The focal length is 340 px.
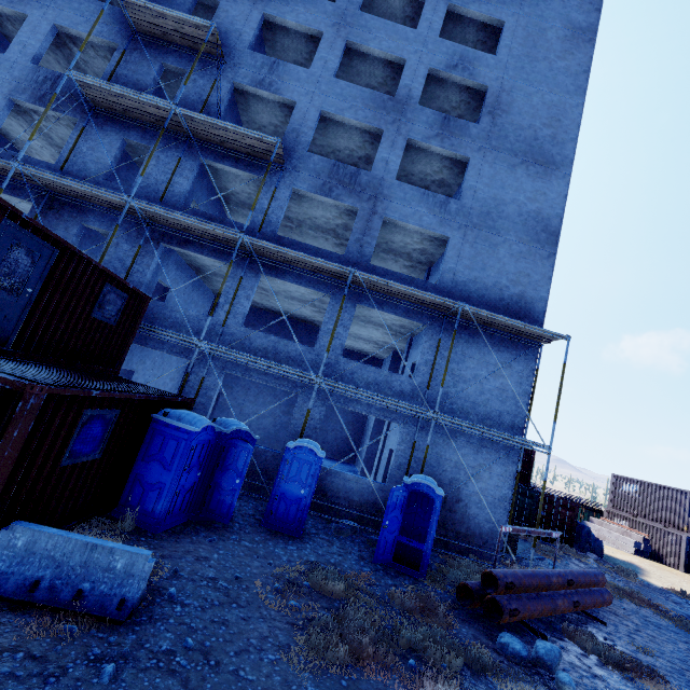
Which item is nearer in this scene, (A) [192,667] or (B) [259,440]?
(A) [192,667]

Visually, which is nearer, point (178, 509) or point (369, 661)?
point (369, 661)

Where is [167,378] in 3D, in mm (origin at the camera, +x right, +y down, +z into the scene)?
(-9478, 1815, 18438)

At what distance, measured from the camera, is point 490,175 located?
15.2 meters

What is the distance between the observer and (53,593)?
14.7 ft

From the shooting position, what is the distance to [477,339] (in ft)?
45.1

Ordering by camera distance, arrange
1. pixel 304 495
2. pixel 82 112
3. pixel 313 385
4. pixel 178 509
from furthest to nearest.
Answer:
pixel 82 112
pixel 313 385
pixel 304 495
pixel 178 509

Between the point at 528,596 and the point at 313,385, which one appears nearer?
the point at 528,596

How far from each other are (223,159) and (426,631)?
16583mm

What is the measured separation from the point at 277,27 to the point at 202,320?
1512cm

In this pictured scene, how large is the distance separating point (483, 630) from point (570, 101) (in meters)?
21.1

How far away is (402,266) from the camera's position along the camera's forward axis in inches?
760

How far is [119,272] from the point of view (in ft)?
43.0

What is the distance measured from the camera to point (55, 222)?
43.5 feet

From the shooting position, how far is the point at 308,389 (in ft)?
42.2

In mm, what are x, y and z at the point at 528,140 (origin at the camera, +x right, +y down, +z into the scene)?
(8346, -9276, 15664)

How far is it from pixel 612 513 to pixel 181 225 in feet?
109

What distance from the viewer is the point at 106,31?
49.1 feet

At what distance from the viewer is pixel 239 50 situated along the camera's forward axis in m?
15.3

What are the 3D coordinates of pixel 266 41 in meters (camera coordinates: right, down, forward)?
(-3.98, -15.46, 17.58)

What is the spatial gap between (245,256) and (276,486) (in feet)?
28.0

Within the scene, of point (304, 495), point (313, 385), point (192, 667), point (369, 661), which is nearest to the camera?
point (192, 667)

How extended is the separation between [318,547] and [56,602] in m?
5.88
